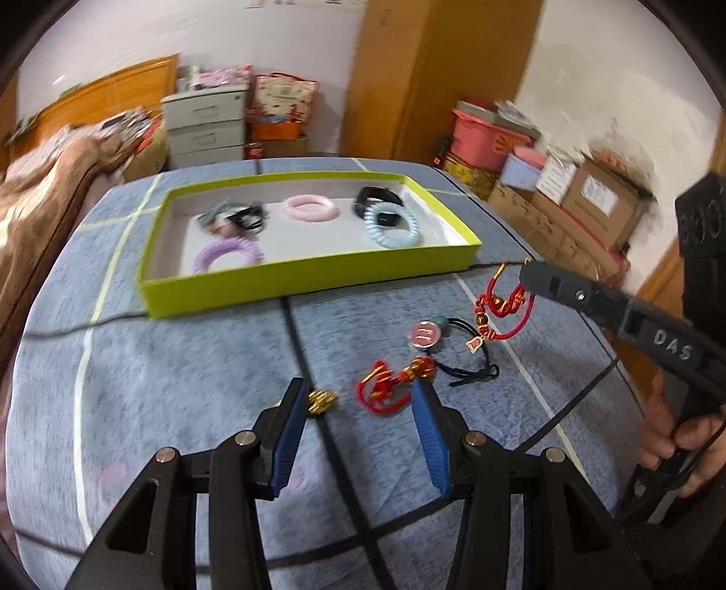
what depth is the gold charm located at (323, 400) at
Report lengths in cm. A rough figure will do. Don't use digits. Fourteen centimetres.
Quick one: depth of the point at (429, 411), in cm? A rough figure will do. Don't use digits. Nine centimetres.
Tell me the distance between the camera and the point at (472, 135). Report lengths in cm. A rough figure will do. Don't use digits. Eighty-six centimetres.
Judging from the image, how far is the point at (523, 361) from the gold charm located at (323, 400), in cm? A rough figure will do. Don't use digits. Sixteen centimetres.
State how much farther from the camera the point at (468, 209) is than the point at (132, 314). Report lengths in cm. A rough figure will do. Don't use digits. Twenty-one centimetres.
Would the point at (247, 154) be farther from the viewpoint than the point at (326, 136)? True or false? False.
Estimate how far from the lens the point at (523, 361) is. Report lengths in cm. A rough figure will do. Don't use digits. Nineteen centimetres.
